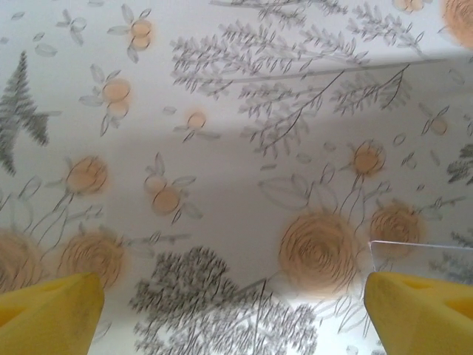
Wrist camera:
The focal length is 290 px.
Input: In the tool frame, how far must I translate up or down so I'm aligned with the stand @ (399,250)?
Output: 2.4 cm down
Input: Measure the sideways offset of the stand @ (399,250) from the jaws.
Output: 7.9 cm right
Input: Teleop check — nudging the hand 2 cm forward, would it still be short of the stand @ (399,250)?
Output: yes
